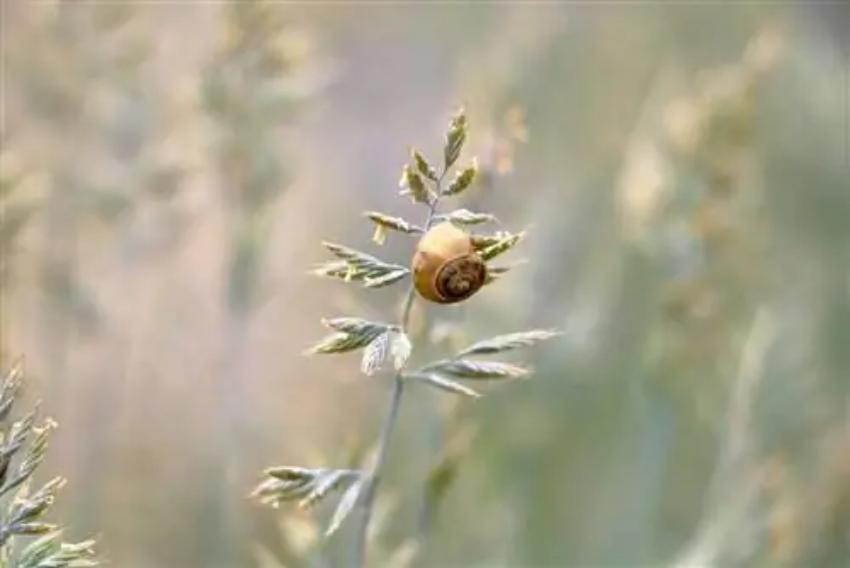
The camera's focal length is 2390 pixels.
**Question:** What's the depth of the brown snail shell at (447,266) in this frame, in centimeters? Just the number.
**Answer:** 36.8

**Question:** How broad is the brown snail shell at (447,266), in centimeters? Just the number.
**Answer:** 1.2

